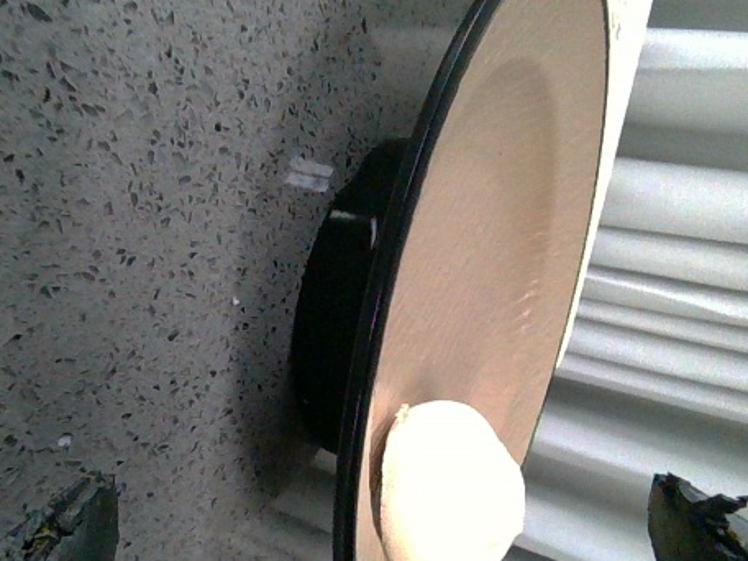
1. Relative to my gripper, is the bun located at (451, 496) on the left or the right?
Right!
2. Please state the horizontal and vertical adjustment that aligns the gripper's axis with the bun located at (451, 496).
The gripper should go 28 mm to the right and 53 mm down.
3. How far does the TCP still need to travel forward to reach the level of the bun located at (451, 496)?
About 57 mm along the axis.
